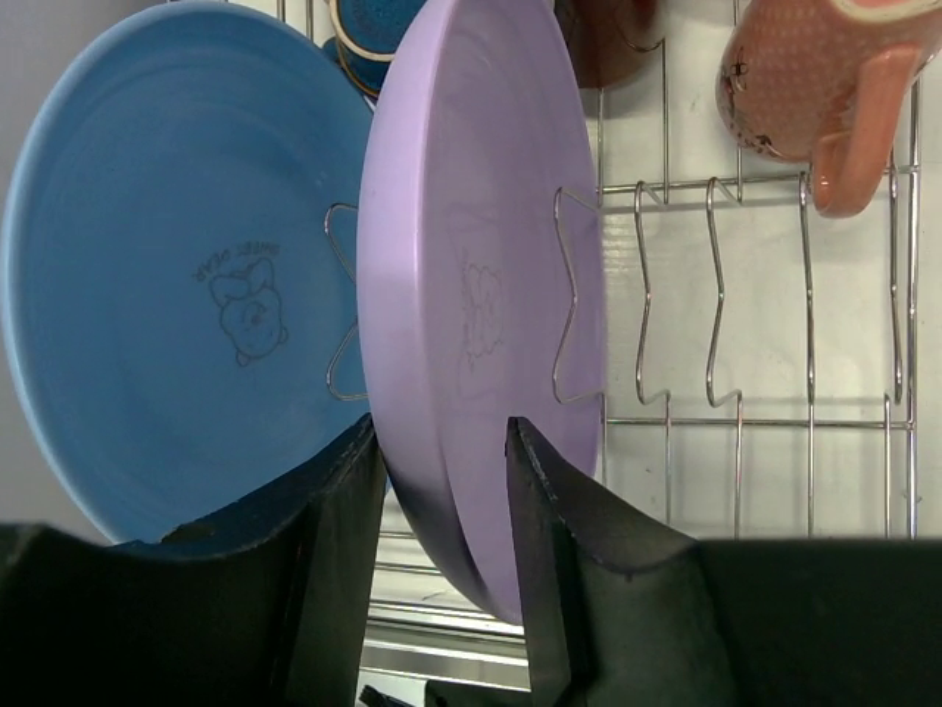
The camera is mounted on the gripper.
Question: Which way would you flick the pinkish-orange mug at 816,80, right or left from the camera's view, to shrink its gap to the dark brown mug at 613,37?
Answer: Left.

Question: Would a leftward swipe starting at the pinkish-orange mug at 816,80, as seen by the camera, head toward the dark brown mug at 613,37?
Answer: Yes.

